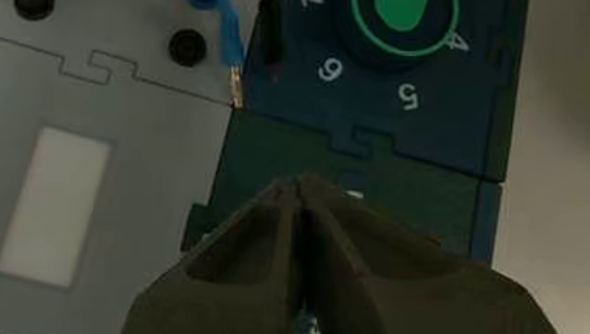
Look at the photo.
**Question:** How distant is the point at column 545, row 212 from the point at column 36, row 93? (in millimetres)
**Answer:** 268

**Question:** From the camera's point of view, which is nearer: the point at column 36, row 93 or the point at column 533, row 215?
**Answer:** point at column 36, row 93

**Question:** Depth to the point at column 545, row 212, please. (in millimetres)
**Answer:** 369

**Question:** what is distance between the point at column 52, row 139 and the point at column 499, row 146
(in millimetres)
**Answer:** 166

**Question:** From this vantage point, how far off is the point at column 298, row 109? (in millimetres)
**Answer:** 247

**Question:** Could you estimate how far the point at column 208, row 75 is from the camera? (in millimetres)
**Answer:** 239

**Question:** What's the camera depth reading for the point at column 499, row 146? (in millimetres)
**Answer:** 266

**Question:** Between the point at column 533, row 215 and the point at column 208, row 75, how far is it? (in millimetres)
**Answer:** 209

